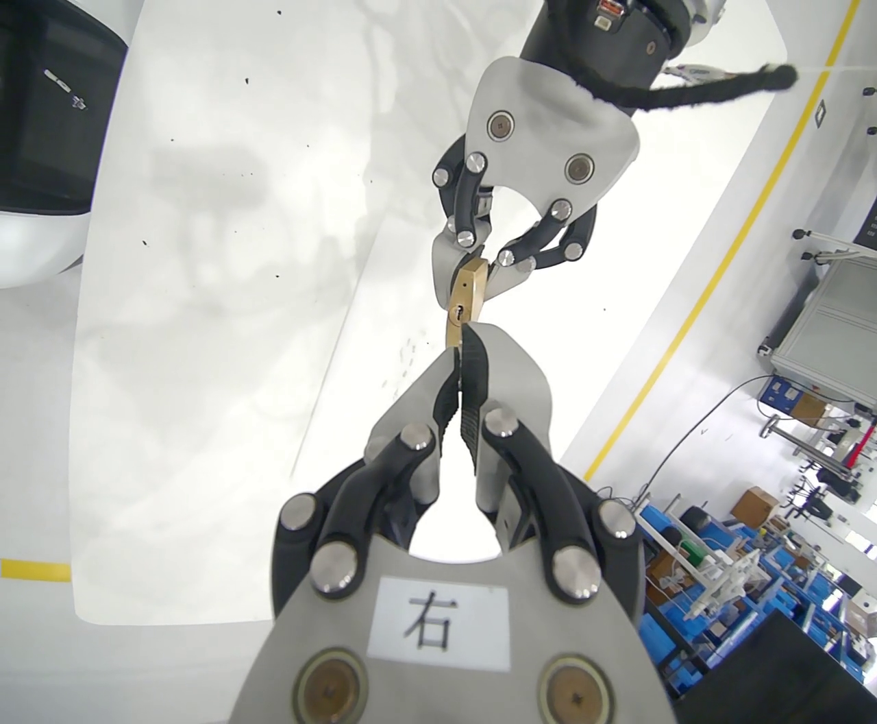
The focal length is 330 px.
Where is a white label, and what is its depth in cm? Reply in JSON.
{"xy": [425, 622], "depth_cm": 5.6}
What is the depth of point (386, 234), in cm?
28.5
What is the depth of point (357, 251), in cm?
28.2
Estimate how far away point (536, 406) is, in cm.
9.4
